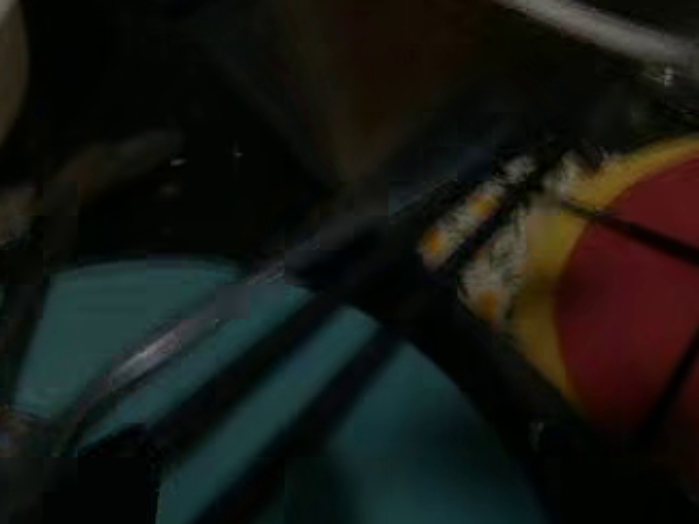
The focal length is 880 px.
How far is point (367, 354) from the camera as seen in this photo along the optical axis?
0.185 m

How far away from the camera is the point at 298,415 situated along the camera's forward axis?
0.600 ft

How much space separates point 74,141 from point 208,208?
6.9 cm

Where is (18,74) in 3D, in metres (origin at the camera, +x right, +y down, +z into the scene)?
(-0.114, -0.064, 0.294)

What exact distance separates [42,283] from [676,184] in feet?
1.115

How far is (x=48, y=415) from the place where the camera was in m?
0.205

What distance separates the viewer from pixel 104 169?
0.279 meters

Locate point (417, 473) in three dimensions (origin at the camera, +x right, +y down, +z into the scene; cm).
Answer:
(1.3, 4.1, 16.6)

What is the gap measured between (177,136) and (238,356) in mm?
114

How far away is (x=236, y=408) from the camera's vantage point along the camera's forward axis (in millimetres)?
189

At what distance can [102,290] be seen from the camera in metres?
0.217

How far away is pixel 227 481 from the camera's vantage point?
0.591 ft

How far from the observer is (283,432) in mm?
182

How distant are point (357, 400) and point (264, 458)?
0.076 feet

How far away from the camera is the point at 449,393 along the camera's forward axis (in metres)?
0.173

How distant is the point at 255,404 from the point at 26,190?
138 mm

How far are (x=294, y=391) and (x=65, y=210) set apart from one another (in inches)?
4.71

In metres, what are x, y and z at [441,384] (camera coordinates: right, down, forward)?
(0.018, 0.025, 0.175)
